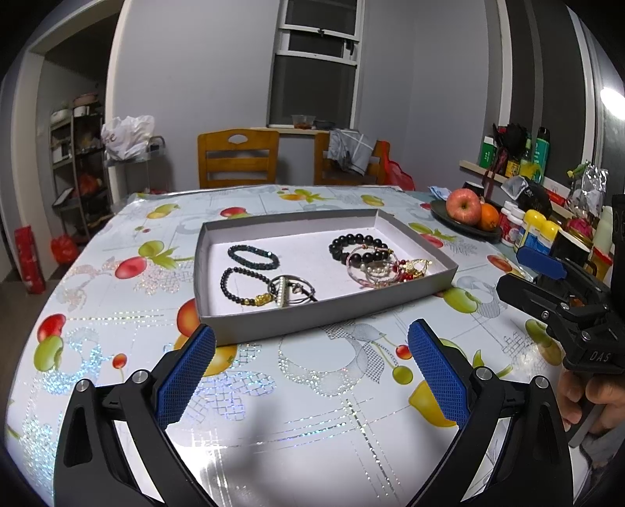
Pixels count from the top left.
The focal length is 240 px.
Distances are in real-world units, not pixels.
Measured point to point, pixel (484, 245) and pixel (384, 254) are 30 cm apart.
The image puts pixel (355, 227) at a depth of 41 cm.
The estimated depth of pixel (388, 114) from the camera is 126 cm.
The z-distance from the camera to pixel (484, 245) is 43 cm.
